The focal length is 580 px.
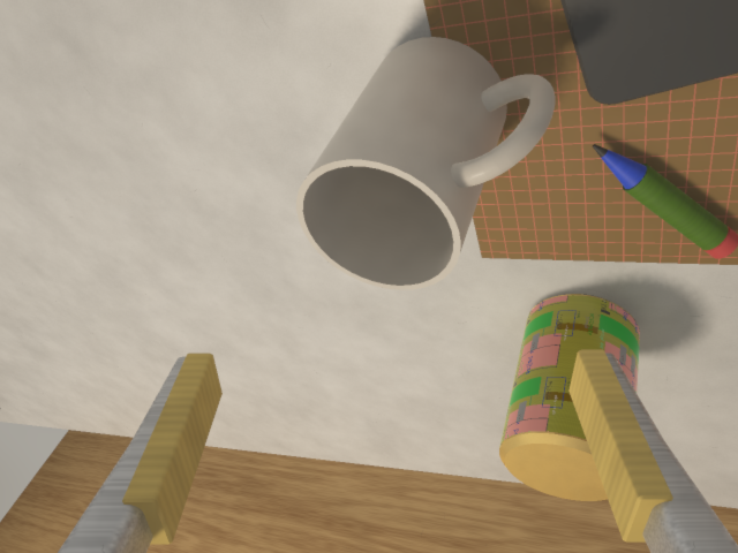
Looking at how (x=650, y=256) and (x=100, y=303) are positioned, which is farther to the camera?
(x=100, y=303)

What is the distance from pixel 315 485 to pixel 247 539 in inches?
5.05

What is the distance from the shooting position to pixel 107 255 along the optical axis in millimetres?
544

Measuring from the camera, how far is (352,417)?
0.62 meters

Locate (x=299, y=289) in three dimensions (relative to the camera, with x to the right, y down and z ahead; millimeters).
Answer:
(-58, 11, 479)

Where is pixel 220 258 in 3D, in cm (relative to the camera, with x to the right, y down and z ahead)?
(-12.3, -1.5, 48.4)

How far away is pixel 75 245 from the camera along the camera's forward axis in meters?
0.55

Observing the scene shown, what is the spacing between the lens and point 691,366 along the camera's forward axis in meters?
0.39

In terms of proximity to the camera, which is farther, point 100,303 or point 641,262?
point 100,303

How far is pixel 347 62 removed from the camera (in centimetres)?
30.7

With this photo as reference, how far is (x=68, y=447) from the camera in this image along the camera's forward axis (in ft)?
4.16

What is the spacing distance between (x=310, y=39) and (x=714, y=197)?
0.22 m

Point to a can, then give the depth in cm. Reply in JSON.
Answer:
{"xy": [544, 399], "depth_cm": 32.4}

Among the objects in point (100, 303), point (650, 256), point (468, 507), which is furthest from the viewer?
point (468, 507)

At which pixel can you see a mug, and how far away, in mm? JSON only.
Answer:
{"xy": [424, 145], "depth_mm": 225}

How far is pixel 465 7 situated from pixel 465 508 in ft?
2.19

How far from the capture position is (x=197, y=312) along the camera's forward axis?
1.861 feet

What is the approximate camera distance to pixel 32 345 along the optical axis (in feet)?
2.59

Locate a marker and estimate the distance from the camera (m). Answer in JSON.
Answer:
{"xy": [671, 204], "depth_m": 0.281}

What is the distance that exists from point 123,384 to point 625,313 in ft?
2.16
